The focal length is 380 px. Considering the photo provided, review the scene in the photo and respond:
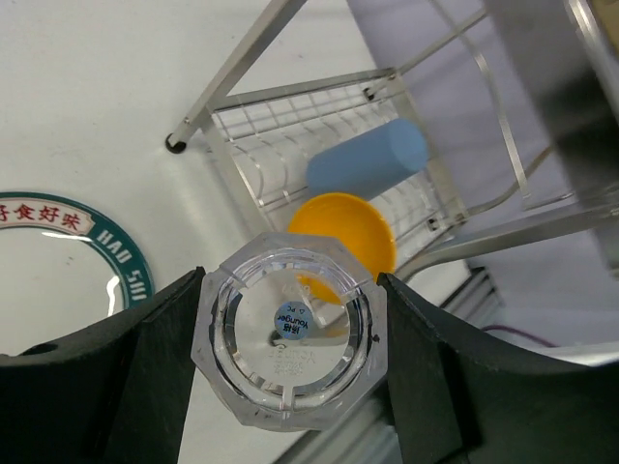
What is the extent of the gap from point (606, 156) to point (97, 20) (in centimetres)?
49.0

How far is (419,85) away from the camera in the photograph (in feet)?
2.363

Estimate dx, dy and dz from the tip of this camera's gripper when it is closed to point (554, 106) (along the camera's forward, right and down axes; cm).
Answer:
(3.1, 12.4, -7.9)

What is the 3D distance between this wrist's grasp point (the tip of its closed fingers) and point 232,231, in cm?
31.7

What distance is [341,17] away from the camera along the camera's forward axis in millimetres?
693

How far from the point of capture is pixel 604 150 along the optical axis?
0.174m

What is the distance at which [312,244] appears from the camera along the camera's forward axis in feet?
0.477

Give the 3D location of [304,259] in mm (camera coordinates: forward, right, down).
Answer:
(142, -1, 9)

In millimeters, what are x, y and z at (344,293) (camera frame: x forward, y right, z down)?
(134, 13, 21)

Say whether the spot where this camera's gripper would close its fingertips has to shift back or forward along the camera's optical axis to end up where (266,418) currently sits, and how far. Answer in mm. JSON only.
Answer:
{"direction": "back", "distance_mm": 24}

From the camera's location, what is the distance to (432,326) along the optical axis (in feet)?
0.298

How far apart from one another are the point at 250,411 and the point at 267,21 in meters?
0.249

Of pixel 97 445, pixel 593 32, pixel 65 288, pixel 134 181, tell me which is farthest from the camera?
pixel 134 181

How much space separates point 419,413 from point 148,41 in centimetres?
50.2

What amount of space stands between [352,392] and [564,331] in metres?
0.748

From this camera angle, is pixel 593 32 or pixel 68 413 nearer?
pixel 68 413

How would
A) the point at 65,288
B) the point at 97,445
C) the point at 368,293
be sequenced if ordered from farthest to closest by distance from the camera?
the point at 65,288
the point at 368,293
the point at 97,445

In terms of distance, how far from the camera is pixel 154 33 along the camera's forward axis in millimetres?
456

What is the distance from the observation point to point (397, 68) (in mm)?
619

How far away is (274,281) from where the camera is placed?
5.51 inches

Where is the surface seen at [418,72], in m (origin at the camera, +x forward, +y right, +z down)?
(0.712, 0.209, -0.308)

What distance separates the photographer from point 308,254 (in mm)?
142

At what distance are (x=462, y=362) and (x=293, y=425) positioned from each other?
0.076 meters

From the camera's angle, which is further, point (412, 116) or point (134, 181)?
point (412, 116)

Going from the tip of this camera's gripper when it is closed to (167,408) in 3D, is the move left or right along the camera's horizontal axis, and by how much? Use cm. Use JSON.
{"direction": "left", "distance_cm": 3.2}

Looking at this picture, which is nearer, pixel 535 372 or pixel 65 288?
pixel 535 372

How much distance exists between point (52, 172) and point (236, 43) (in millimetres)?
305
